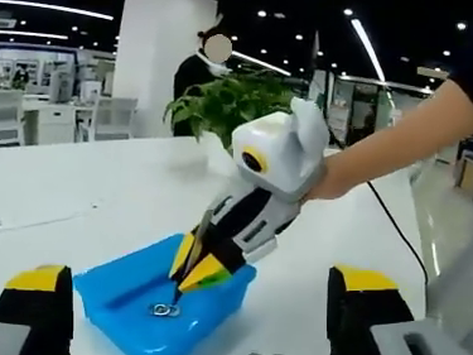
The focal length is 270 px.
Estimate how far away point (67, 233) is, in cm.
38.0
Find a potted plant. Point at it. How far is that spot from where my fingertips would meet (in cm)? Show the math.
Where the fingertips would meet: pixel (206, 274), depth: about 11.6 cm
Potted plant: pixel (236, 99), depth: about 74.3 cm
Ahead = object depth - fingertip depth = 74.3 - 11.6 = 62.7 cm
Right of the fingertips: about 10.4 cm
Down from the fingertips: about -20.2 cm
Straight-line distance = sqrt(ahead^2 + right^2 + down^2) = sqrt(62.7^2 + 10.4^2 + (-20.2)^2) = 66.7 cm
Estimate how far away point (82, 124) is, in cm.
266.3
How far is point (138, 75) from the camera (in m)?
3.401
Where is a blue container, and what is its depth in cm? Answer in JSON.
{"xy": [119, 291], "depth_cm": 26.2}
